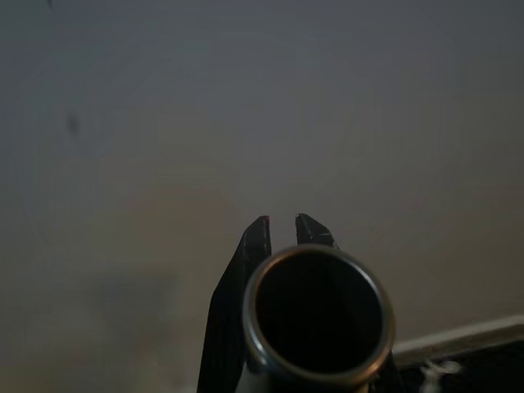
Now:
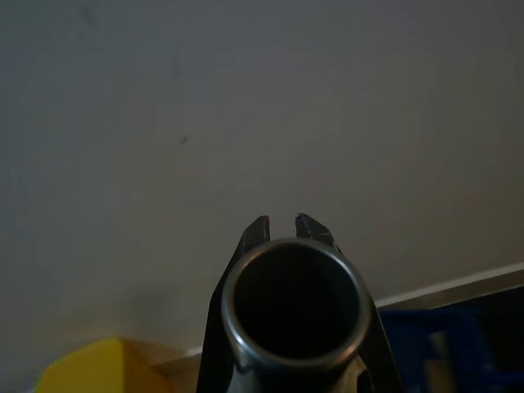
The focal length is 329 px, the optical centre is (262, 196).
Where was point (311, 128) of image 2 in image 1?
[300, 162]
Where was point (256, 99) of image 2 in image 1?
[216, 116]
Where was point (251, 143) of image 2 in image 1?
[210, 183]
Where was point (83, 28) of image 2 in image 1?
out of view
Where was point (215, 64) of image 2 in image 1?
[146, 56]
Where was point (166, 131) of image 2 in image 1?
[73, 163]
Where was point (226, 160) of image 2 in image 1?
[173, 208]
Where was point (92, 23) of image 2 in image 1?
out of view
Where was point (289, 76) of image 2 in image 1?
[268, 81]
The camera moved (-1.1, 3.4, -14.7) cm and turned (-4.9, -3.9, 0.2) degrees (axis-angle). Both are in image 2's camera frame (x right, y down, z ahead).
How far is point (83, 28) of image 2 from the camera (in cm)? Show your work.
In image 1: out of view, so can't triangulate
Depth by eye ≈ 31.6 cm
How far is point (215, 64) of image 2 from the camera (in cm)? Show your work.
In image 1: (146, 56)
Lens distortion: small
Corrected for the turn = (146, 56) rotated by (4.9, 3.9, -0.2) degrees = (166, 25)
Parallax in x = 166 - 215 = -49 px
Pixels from centre = 166 - 262 = -96 px
Depth = (focal length · move right - pixels from centre · move ahead) / parallax = (329 · (-1.1) - (-96) · (-14.7)) / (-49) = (-361.9 - 1411.2) / (-49) = -1773.1 / (-49) = 36.2 cm
